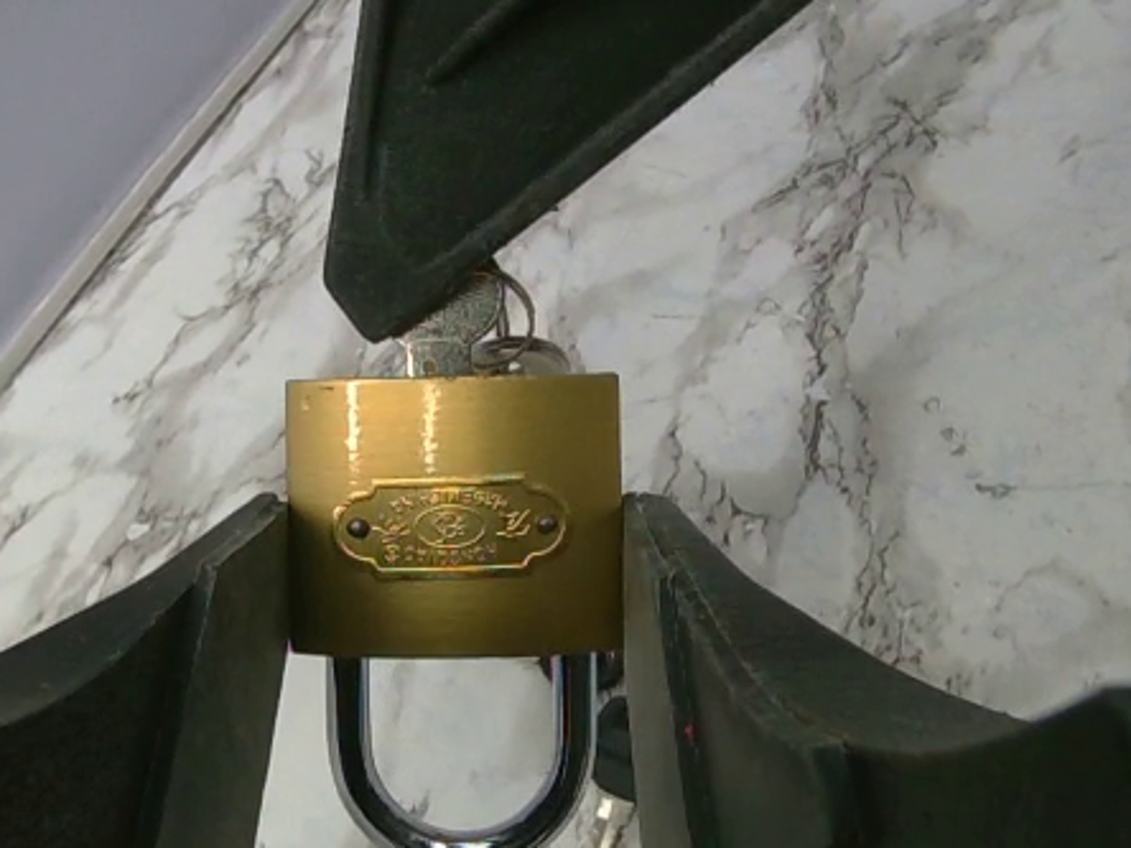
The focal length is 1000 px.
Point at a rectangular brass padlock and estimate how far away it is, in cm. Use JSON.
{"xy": [454, 502], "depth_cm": 13.5}
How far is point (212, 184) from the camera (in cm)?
55.7
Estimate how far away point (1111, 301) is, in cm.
32.6
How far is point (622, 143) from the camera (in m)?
0.131
